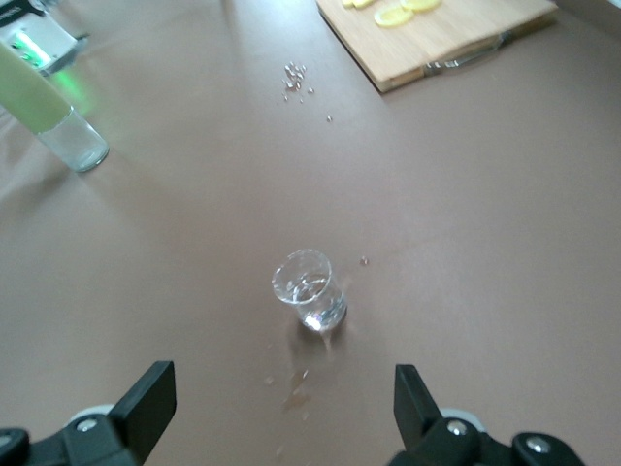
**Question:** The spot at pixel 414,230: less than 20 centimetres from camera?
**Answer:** No

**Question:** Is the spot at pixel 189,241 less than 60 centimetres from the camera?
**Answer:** Yes

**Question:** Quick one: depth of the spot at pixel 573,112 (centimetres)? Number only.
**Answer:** 38.0

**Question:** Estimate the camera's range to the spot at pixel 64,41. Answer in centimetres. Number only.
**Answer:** 98.7

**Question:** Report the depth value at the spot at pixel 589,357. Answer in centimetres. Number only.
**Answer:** 25.4

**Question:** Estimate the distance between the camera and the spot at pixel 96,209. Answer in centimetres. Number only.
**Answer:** 53.8

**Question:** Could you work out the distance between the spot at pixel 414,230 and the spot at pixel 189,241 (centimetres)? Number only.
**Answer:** 25.6

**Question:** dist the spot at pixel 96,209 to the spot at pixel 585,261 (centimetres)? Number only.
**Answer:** 58.4

